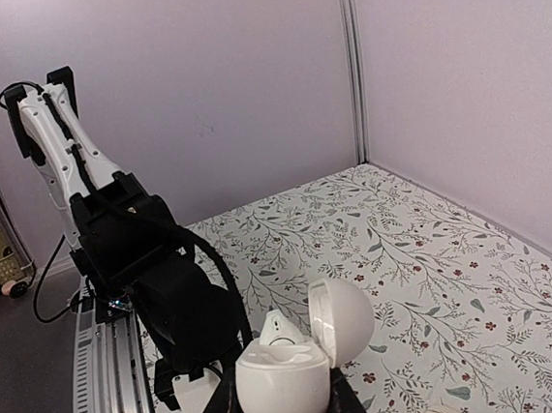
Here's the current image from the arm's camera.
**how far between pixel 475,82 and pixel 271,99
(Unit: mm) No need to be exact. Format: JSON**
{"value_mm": 507}

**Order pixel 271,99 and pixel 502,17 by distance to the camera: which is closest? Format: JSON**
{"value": "pixel 502,17"}

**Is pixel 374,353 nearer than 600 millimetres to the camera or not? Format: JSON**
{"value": true}

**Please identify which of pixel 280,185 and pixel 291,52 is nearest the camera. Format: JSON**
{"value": "pixel 291,52"}

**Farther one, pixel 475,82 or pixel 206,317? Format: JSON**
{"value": "pixel 475,82"}

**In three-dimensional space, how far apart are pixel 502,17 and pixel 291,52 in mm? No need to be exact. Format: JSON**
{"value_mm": 529}

